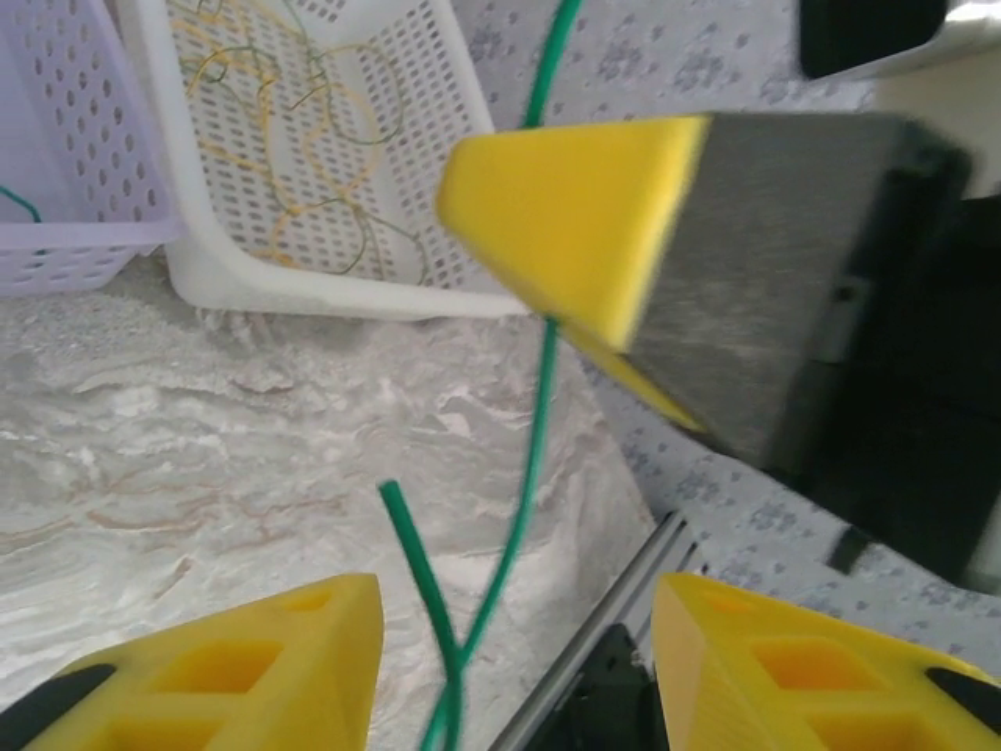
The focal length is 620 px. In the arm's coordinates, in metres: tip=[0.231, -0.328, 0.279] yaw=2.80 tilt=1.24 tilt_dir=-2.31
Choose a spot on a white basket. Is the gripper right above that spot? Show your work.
White basket: at (344, 290)
Spot straight below the gripper: (18, 728)
Gap right in the picture ~ 0.039 m
Gap up in the picture ~ 0.189 m
Picture right, in the arm's axes = (cos(yaw), sin(yaw)) = (cos(2.80), sin(2.80)) = (-0.942, 0.335)
Picture up, in the arm's axes = (-sin(yaw), cos(yaw)) = (-0.335, -0.942)
Move = gap right * picture right + gap up * picture up = 0.039 * (-0.942, 0.335) + 0.189 * (-0.335, -0.942) = (-0.100, -0.165) m
Goal = tip + move = (0.231, -0.328) + (-0.100, -0.165) = (0.131, -0.493) m
Length of the move = sqrt((-0.100)**2 + (-0.165)**2) = 0.193 m
Lined up (within 0.02 m)? 0.193 >= 0.02, so no
